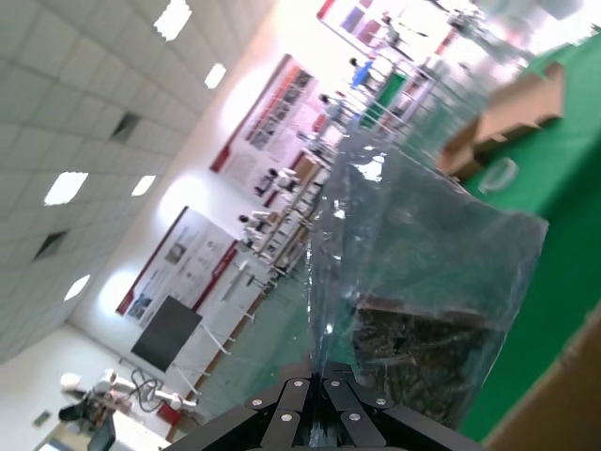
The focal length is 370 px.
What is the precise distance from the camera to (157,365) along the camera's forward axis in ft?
25.664

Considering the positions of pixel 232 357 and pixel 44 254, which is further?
pixel 232 357

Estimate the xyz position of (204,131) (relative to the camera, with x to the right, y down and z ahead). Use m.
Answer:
(-2.032, -2.008, 7.970)

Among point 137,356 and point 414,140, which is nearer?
point 414,140

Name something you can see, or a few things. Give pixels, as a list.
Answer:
- graphics card (413,352)

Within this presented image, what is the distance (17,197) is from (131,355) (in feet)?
15.535

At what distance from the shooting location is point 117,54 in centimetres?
441.8

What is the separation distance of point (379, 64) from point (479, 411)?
7.071 meters

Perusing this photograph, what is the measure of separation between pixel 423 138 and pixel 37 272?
6259mm

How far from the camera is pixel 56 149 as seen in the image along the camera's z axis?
4.513 m

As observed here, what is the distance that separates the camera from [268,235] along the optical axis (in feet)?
24.462

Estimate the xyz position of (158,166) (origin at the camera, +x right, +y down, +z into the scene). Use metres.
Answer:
(-2.868, -1.170, 7.540)

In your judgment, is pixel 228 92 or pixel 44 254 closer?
pixel 44 254

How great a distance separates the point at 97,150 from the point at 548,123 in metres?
5.699

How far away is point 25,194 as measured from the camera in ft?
14.831

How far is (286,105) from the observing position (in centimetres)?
787.2

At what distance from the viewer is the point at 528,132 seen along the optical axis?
89.1cm

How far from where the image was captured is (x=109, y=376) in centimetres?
258.8
